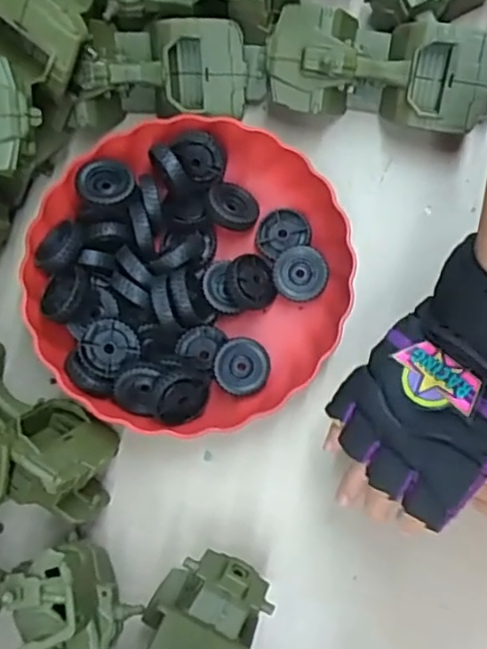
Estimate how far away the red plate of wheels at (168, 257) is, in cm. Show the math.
Endpoints: (20, 272), (356, 272)
Real size: about 26.0 cm
Size in the image = 356 - 20 = 336 px
Focal length: about 650 px
Distance = focal length * real size / size in the image = 650 * 26.0 / 336 = 50.3 cm
